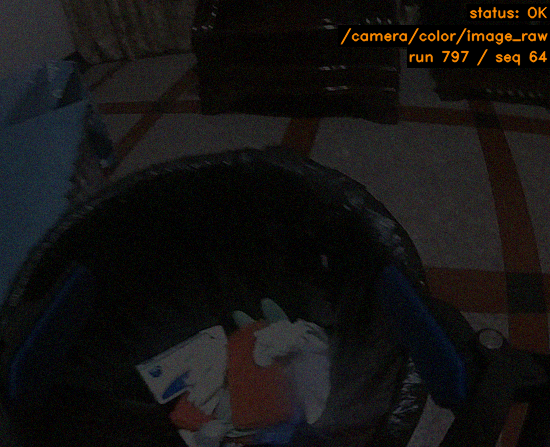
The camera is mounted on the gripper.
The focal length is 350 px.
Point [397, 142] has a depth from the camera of one hundred eleven centimetres.
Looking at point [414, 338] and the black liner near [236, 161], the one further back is the black liner near [236, 161].
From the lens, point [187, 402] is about thirty-eight centimetres away.
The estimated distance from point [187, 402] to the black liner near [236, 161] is twenty-nine centimetres.
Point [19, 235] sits thirty-four centimetres from the camera.
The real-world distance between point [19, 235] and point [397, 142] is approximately one hundred nine centimetres.
